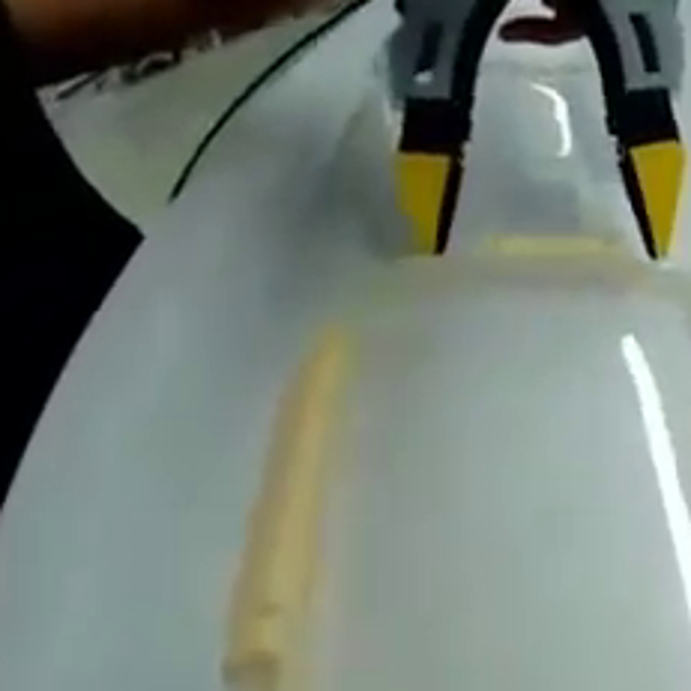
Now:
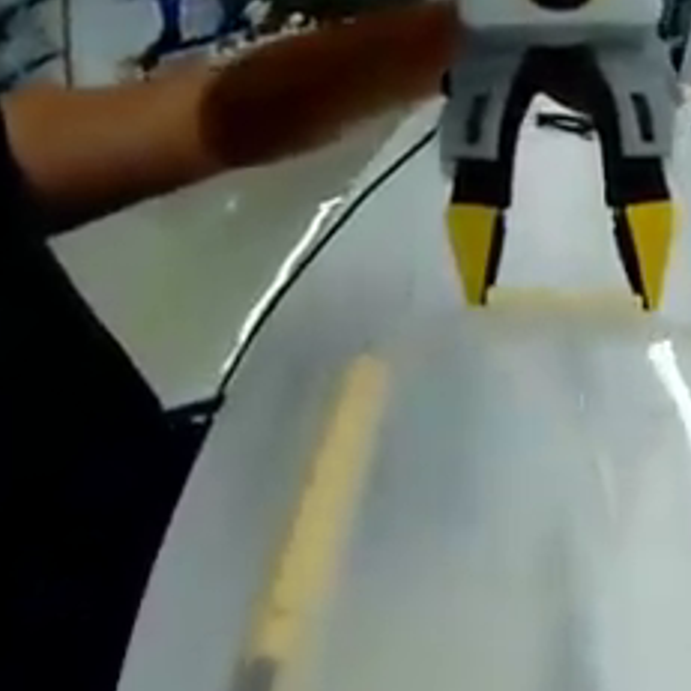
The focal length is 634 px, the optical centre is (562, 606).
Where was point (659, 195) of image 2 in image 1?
moved
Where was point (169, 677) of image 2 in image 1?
[127, 330]
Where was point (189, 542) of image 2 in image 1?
[166, 238]
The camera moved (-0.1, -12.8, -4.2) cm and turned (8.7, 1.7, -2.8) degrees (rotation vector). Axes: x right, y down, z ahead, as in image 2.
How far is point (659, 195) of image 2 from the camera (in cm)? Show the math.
Match in image 1: it moved, so can't triangulate
Depth by eye ~ 21.0 cm
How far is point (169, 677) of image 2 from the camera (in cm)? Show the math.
Match in image 1: (127, 330)
Lens distortion: too large to triangulate
Depth by eye ~ 25.5 cm
